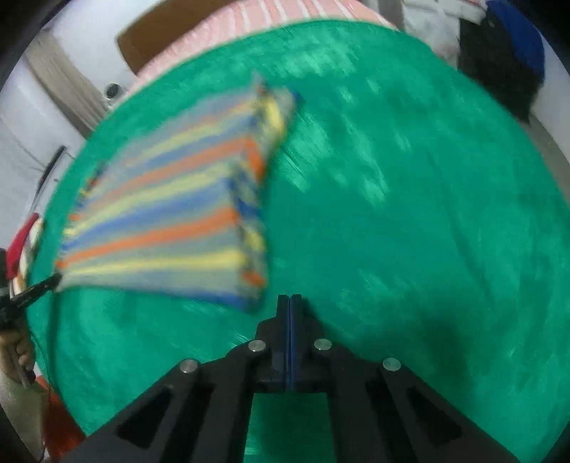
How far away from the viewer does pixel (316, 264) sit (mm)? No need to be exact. about 136 millimeters
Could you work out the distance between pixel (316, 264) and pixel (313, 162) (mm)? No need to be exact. about 84 millimeters
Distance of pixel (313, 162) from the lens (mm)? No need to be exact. about 167 millimeters
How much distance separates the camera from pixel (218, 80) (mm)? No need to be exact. about 337 millimeters
